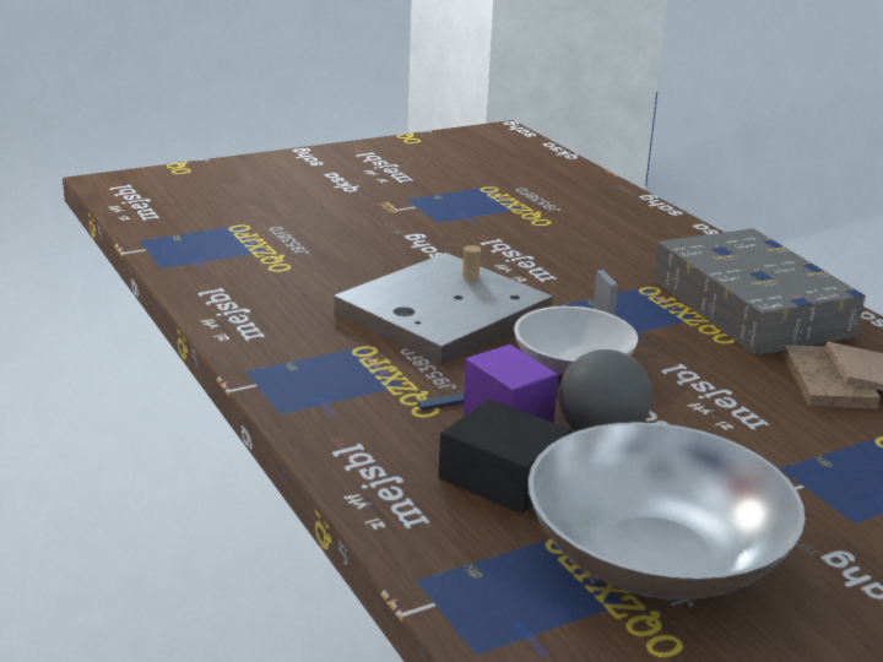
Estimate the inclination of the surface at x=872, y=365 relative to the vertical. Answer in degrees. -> 79
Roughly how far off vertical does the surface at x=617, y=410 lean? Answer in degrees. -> 12
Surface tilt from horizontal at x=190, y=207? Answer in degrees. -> 0
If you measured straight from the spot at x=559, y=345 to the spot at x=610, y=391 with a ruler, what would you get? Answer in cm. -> 17.0
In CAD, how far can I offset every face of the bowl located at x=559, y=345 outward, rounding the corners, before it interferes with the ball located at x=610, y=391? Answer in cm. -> 2.9
